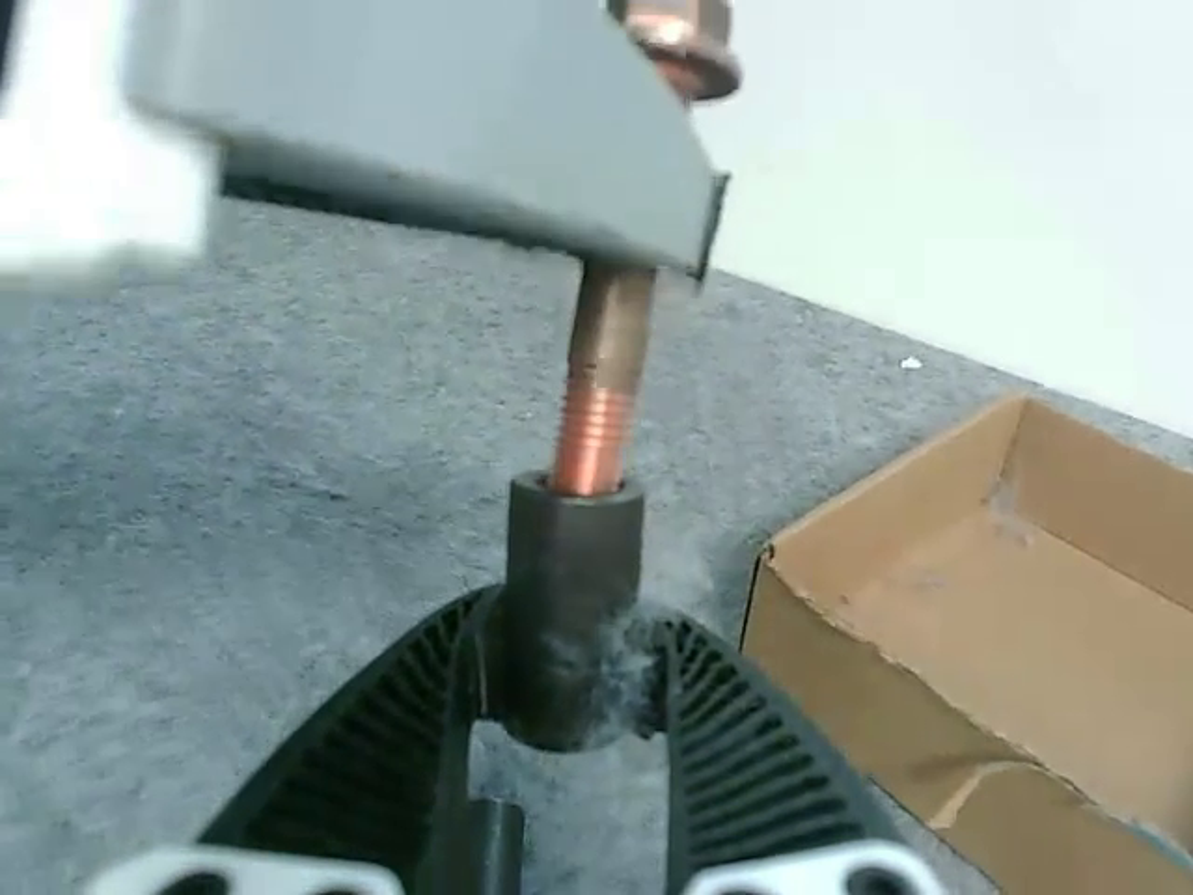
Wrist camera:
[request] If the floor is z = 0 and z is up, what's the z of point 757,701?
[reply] Its height is 5.1 inches.
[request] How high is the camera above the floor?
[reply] It's 8.3 inches up.
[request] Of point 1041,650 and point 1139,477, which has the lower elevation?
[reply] It's point 1041,650.
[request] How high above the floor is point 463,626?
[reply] Its height is 5.0 inches.
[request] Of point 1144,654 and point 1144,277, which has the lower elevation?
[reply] It's point 1144,654.
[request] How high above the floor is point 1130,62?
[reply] It's 6.1 inches up.
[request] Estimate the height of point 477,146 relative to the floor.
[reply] Its height is 7.6 inches.
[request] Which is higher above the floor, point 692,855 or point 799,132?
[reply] It's point 692,855.
